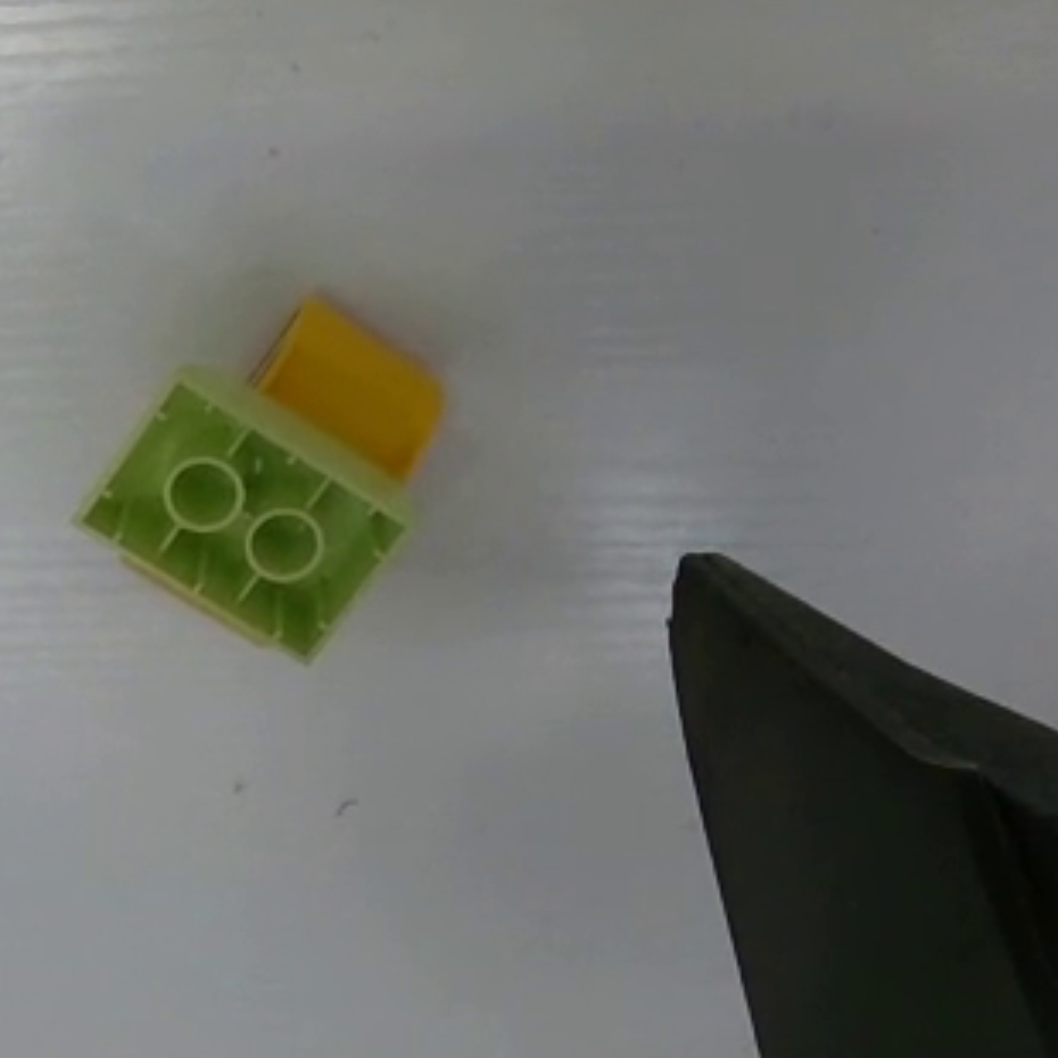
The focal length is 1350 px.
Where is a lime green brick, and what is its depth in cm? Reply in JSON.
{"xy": [230, 496], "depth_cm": 22.4}
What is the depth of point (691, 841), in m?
0.292
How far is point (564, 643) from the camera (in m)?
0.276
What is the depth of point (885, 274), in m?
0.256
